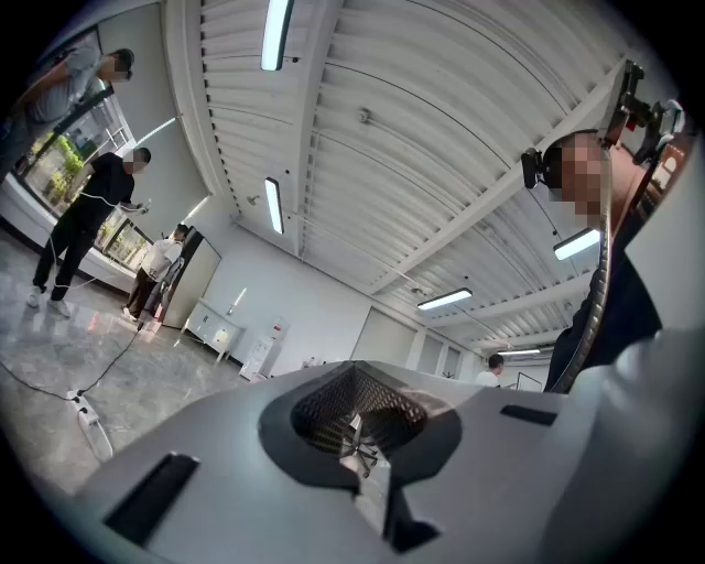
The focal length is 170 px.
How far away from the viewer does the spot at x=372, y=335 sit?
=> 4.15 metres
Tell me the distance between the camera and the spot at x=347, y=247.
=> 3.20 metres
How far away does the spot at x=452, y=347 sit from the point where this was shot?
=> 4.60 metres
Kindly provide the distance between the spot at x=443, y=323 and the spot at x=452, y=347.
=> 1.32 metres
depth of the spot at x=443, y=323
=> 4.04 metres
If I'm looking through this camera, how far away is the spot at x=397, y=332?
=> 4.39 metres
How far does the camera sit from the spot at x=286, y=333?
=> 3.47 metres
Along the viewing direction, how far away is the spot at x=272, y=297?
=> 3.63 metres
